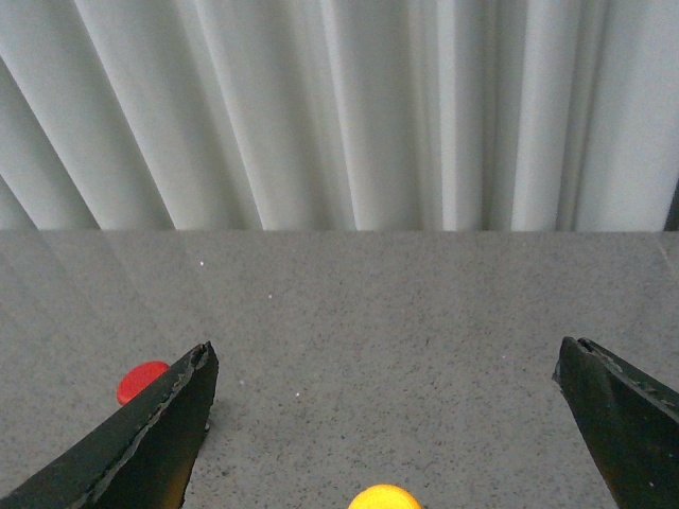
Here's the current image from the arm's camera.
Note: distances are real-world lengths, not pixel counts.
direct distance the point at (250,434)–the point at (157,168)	42.3 cm
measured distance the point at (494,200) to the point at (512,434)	32.0 cm
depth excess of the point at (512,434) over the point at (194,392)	21.9 cm
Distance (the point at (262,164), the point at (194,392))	51.7 cm
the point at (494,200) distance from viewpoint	54.2 cm
